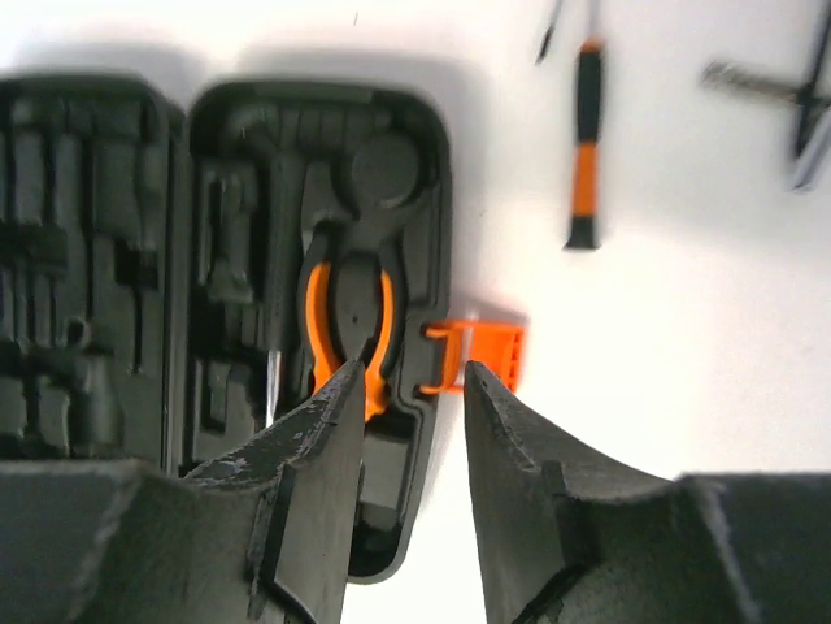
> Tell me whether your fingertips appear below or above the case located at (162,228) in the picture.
Below.
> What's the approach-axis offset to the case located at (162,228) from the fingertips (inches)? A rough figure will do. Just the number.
5
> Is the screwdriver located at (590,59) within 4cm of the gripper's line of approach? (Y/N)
N.
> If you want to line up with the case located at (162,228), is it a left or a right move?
left
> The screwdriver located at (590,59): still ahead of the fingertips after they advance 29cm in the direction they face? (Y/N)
N.
